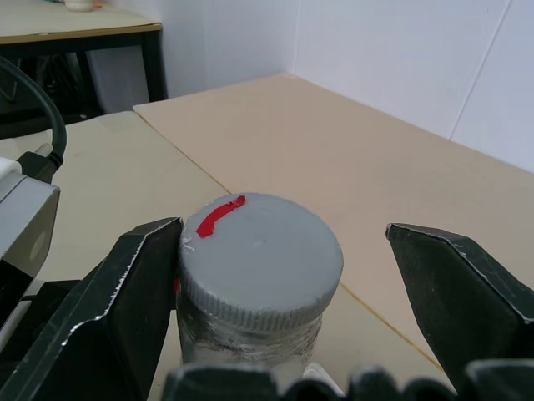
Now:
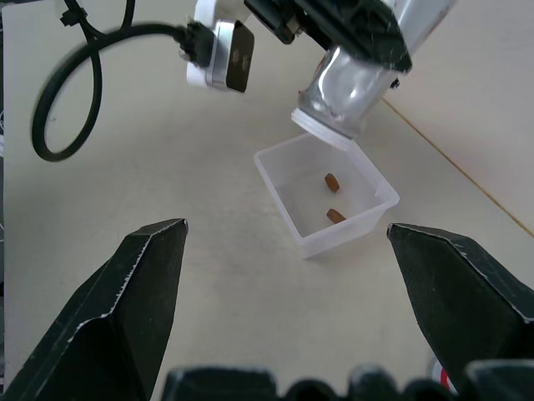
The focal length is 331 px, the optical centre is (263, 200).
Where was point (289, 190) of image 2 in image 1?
out of view
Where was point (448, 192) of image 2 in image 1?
out of view
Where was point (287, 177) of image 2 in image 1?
out of view
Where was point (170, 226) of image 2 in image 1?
on the gripper
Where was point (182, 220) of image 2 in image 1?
on the gripper
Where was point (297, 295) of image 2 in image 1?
out of view
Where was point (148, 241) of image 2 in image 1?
on the gripper
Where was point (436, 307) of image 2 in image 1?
on the gripper
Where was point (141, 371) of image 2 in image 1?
on the gripper
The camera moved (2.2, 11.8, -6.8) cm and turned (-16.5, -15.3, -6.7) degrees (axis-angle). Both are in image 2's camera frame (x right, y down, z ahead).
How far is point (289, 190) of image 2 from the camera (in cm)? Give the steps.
Same point in image 1: out of view, so can't triangulate
Depth ≈ 29.7 cm
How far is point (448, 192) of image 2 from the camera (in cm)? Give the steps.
Same point in image 1: out of view, so can't triangulate
Depth ≈ 28.5 cm
